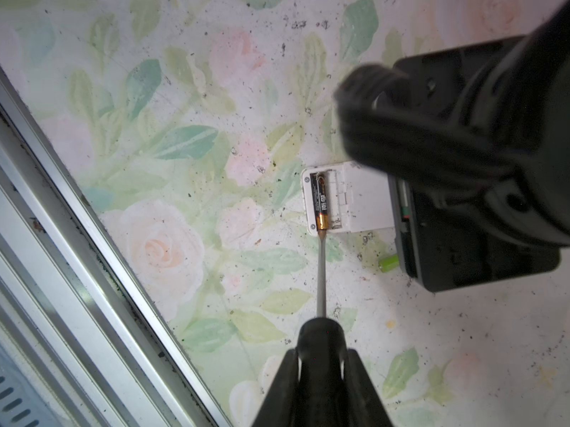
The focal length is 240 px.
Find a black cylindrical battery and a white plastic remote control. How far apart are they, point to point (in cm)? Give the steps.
Black cylindrical battery: at (320, 201), depth ≈ 19.7 cm
White plastic remote control: at (363, 206), depth ≈ 19.6 cm
Gap in the image plane ≈ 3.5 cm
Depth gap = 19.7 − 19.6 = 0.1 cm
Straight-line distance = √(gap in the image plane² + depth gap²) = √(3.5² + 0.1²) = 3.5 cm
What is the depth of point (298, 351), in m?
0.09
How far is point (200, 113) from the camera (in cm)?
19.5
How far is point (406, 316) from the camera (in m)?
0.23
